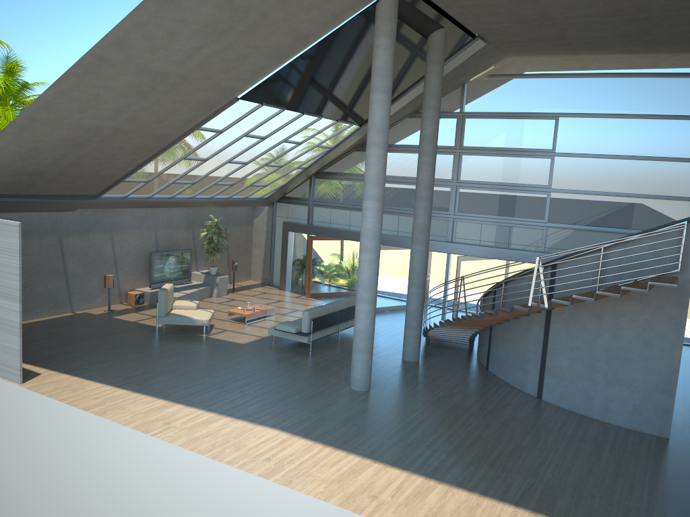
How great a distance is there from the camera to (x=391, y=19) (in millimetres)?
10051

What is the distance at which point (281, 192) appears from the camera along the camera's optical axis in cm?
1929

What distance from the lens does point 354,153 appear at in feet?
58.9

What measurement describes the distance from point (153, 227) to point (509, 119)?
1023 centimetres

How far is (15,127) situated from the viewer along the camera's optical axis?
977cm

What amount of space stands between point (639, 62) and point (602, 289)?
27.9 feet

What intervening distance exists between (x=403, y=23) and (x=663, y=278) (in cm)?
636

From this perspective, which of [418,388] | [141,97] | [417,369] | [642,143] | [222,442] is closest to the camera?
[222,442]

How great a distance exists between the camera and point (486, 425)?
9680mm

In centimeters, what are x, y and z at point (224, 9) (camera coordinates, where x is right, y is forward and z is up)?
(-176, 875, 365)

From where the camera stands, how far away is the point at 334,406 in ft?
33.0

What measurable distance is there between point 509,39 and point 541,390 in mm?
7664

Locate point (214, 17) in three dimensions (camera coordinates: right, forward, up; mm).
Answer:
(-1932, 8853, 3579)

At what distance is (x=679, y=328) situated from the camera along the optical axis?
9.41 m

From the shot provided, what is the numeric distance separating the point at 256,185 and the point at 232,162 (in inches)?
106

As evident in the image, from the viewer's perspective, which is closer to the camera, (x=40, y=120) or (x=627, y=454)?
(x=627, y=454)

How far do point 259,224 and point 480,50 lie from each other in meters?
9.95

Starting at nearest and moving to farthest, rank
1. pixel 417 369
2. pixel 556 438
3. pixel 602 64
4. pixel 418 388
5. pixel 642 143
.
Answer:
pixel 556 438, pixel 418 388, pixel 417 369, pixel 642 143, pixel 602 64

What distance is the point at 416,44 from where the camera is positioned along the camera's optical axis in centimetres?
1226

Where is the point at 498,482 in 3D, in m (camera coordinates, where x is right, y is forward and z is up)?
(2.02, 7.85, -2.94)

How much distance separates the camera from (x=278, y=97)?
1233 centimetres

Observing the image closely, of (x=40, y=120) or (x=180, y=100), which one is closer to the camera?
(x=40, y=120)

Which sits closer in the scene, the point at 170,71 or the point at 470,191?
the point at 170,71
